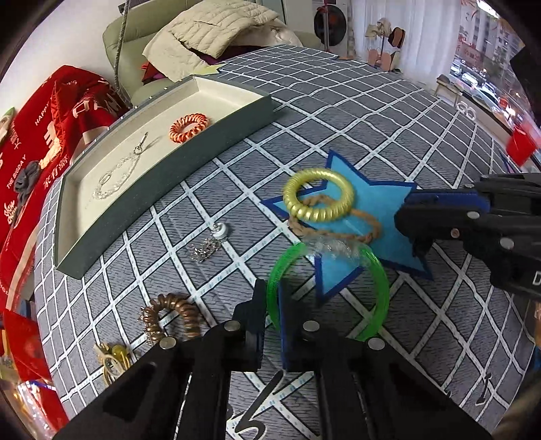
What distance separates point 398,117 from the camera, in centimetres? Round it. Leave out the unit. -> 20
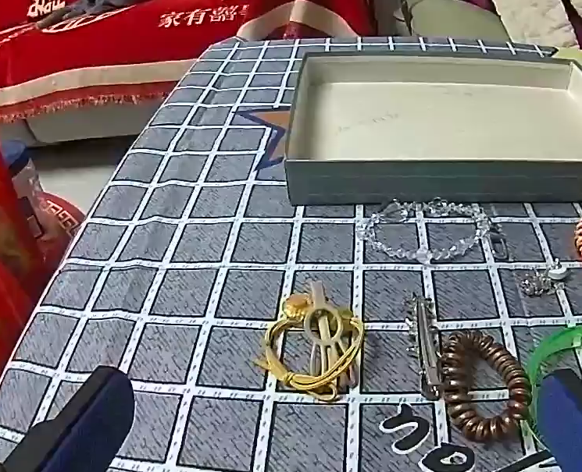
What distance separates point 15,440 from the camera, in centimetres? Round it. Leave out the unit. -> 20
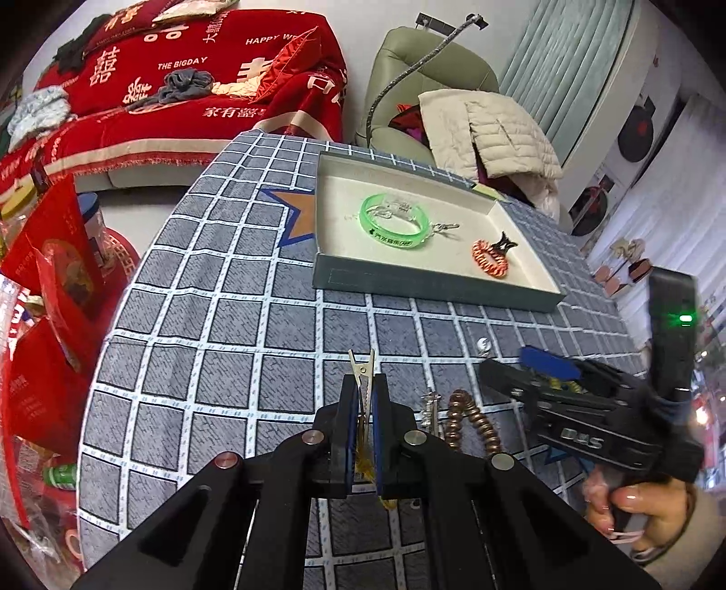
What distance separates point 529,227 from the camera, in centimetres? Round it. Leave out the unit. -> 47
